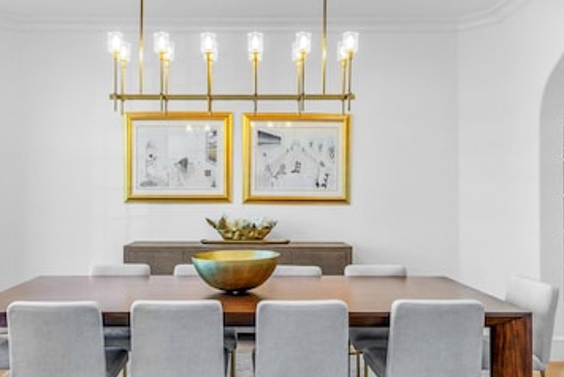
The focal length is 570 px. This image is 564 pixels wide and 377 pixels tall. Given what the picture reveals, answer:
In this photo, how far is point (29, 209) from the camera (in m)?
5.15

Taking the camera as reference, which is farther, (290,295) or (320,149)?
(320,149)

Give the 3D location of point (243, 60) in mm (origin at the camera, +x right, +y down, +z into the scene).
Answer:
(-362, -1186, 5264)

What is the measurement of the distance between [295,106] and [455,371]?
3.22 m

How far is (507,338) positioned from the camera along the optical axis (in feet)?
8.61

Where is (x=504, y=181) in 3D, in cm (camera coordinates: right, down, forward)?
(191, -6, 491)

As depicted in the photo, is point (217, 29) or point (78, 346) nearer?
point (78, 346)

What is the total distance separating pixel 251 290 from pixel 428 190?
277 centimetres

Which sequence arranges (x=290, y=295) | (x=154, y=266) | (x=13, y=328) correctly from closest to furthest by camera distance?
(x=13, y=328) → (x=290, y=295) → (x=154, y=266)

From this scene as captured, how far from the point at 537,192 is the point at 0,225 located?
458 centimetres

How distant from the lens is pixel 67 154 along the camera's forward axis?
17.0ft

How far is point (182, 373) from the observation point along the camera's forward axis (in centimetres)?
247

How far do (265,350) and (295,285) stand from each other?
77 centimetres

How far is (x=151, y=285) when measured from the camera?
3.19 m

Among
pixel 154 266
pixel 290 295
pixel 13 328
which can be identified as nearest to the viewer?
pixel 13 328

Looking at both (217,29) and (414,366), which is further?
(217,29)

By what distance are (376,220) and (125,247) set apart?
7.40 ft

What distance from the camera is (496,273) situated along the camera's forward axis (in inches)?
196

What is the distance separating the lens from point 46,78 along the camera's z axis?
5.20m

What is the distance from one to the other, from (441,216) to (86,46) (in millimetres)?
3639

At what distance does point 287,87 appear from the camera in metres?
5.23

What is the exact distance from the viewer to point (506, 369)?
262 centimetres

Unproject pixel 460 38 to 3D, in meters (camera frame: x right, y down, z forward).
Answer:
(1.65, -1.39, 5.29)
